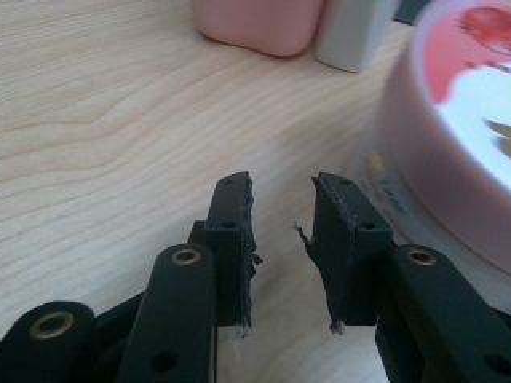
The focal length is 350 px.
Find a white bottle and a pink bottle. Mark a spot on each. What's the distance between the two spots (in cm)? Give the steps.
White bottle: pixel (355, 19), depth: about 15.8 cm
Pink bottle: pixel (265, 26), depth: about 17.0 cm
Offset across the image: about 4.1 cm
Depth offset = 17.0 - 15.8 = 1.2 cm
Total distance = sqrt(offset across the image^2 + depth offset^2) = sqrt(4.1^2 + 1.2^2) = 4.3 cm
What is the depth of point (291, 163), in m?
0.153
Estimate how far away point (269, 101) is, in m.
0.171
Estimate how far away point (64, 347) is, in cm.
5.2
